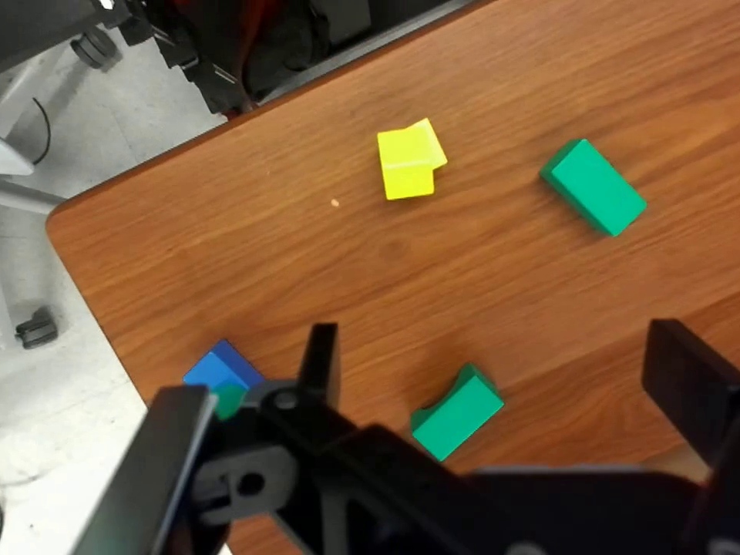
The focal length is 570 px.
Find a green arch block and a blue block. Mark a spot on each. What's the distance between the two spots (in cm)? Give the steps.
Green arch block: at (458, 416), depth ≈ 37.6 cm
Blue block: at (220, 367), depth ≈ 36.7 cm
Offset in the image plane ≈ 15.9 cm
Depth offset = 37.6 - 36.7 = 0.9 cm
Straight-line distance = sqrt(offset in the image plane^2 + depth offset^2) = sqrt(15.9^2 + 0.9^2) = 15.9 cm
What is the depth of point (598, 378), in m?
0.41
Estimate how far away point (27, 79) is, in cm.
95.4
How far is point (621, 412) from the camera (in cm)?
41.2
